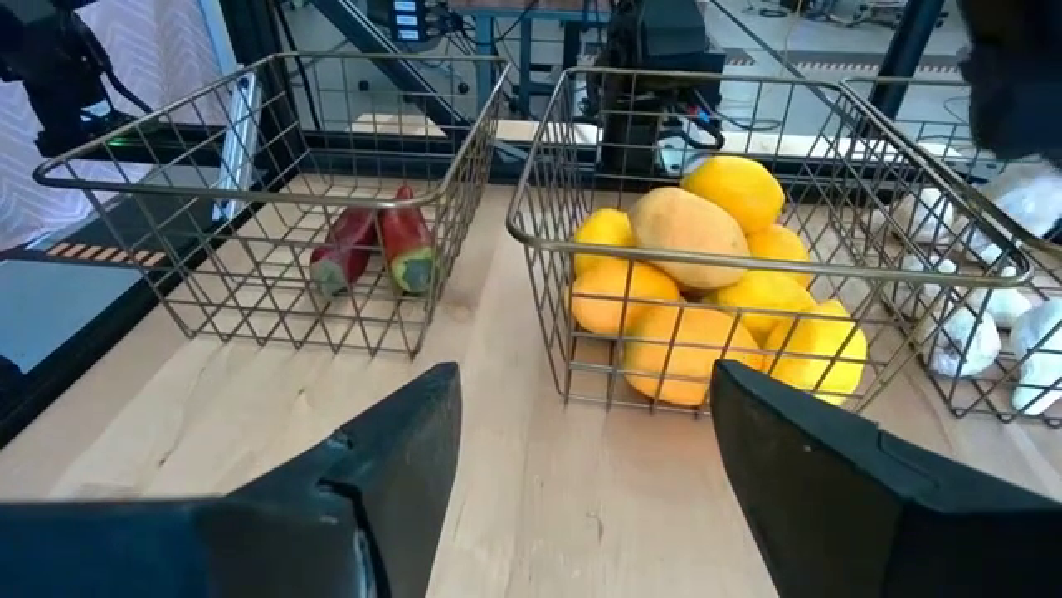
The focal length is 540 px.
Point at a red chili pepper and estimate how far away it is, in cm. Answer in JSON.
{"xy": [404, 226], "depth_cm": 40.4}
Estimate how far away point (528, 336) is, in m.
0.361
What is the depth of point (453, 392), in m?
0.096
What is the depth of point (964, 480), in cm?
6.0
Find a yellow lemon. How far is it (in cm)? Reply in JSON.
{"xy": [732, 180], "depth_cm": 35.8}
